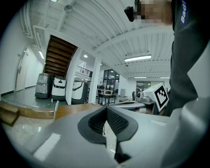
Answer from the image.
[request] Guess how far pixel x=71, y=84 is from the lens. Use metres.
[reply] 1.526 m
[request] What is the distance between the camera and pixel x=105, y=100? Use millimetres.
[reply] 2212 mm
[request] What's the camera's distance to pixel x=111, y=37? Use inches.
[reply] 53.4 in
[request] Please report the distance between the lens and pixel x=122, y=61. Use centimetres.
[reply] 280.1 cm
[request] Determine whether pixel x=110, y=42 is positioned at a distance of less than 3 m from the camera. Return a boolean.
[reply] True
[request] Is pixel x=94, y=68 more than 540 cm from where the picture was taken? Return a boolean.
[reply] False
